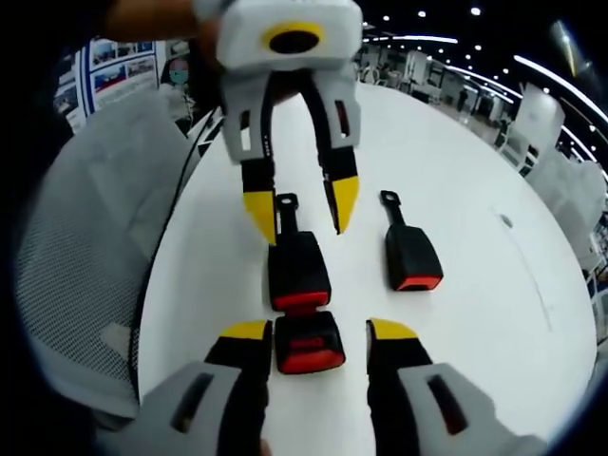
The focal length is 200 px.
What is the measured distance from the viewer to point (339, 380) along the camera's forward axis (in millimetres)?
128

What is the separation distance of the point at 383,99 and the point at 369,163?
0.805 metres

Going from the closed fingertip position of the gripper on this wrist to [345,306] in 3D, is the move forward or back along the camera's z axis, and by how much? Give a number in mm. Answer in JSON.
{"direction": "forward", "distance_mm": 46}

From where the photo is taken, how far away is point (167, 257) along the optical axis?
19.1 centimetres

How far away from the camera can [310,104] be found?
0.121 meters

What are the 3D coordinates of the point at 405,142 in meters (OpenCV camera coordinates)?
(0.241, -0.230, 0.433)

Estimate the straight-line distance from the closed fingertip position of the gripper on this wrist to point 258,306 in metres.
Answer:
0.066

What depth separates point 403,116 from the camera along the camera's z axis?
625 mm

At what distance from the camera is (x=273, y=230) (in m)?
0.145

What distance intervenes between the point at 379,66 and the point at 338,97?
5521mm

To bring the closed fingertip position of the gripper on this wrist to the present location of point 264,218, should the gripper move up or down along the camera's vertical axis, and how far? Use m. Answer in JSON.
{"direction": "up", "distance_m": 0.071}

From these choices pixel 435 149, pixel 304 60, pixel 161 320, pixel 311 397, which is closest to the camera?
pixel 304 60

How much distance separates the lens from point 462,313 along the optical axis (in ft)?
0.529

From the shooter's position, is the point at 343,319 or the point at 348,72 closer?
the point at 348,72

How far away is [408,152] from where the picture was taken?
0.391 m

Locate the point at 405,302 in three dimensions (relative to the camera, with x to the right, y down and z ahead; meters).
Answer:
(0.093, 0.069, 0.173)

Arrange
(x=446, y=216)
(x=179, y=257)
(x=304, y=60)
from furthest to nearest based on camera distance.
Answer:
(x=446, y=216) → (x=179, y=257) → (x=304, y=60)

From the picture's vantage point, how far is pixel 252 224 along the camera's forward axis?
230 mm

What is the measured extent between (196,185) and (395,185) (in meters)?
0.319

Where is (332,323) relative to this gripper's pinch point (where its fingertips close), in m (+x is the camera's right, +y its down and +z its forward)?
(0.012, 0.005, 0.012)

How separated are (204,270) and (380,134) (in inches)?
19.12

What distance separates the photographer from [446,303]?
0.558 ft

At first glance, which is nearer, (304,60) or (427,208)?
(304,60)

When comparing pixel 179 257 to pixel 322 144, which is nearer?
pixel 322 144

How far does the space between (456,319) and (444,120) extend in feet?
3.468

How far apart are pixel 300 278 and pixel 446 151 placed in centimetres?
55.7

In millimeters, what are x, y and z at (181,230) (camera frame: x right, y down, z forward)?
(-162, -3, 219)
